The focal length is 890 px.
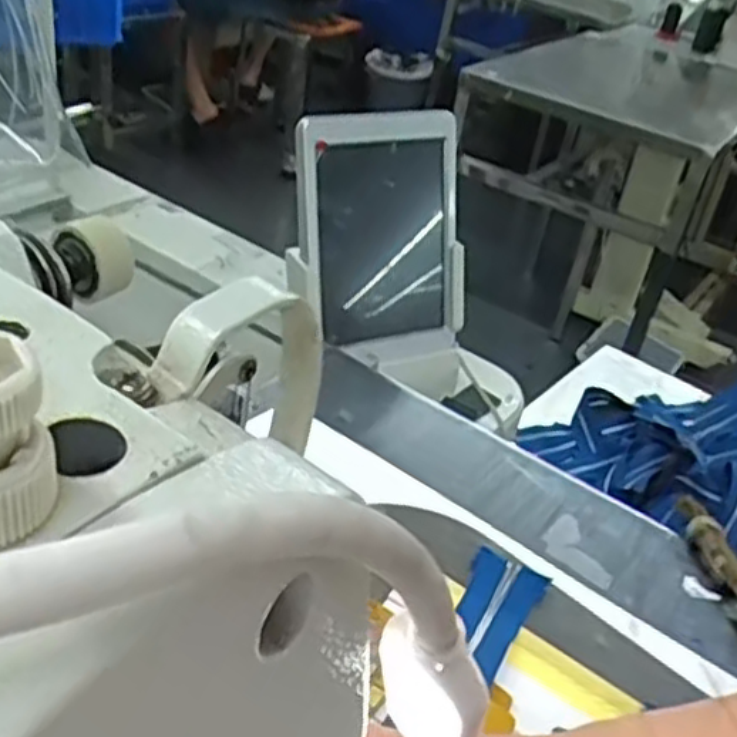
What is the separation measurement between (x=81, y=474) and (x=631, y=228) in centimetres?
170.9

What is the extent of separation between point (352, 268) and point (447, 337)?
0.409ft

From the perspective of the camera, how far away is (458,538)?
19.63 inches

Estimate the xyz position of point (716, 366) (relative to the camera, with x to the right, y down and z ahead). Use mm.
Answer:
(909, -6, 2354)

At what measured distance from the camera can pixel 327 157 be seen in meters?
0.706

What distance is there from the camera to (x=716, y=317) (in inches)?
107.02

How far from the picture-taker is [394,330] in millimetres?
798

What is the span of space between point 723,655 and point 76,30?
57.22 inches

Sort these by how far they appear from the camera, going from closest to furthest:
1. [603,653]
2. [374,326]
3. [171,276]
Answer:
[603,653]
[171,276]
[374,326]

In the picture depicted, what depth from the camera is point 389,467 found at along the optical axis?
54.5cm

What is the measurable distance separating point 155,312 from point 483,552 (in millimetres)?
327

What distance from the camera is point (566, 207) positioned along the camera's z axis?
1820 mm

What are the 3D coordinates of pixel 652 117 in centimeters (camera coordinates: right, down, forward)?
(77.1, -68.2, 243.0)

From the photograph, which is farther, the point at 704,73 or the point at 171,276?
the point at 704,73

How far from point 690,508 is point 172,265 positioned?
0.428 m

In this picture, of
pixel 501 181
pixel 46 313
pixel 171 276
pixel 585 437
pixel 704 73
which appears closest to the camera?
pixel 46 313

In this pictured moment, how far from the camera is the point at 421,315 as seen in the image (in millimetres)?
806

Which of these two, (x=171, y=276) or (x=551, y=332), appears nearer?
(x=171, y=276)

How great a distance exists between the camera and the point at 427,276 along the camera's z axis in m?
0.794

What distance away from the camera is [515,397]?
83.1 centimetres

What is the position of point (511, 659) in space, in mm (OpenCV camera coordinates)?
(69, 141, 438)

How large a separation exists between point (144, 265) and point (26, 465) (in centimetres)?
62.9

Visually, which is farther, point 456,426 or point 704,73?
point 704,73
